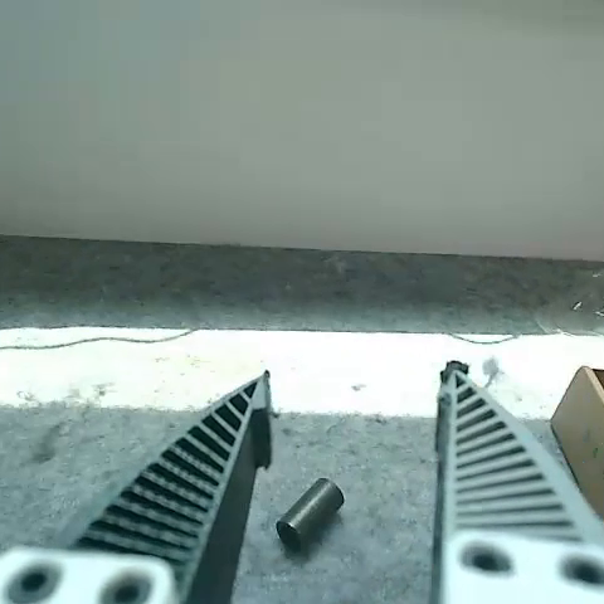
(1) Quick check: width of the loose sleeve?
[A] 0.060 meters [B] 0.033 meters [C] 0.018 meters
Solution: C
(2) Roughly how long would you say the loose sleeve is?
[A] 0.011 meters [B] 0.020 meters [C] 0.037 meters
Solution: C
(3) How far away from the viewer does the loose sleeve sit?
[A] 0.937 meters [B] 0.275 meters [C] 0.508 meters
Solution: B
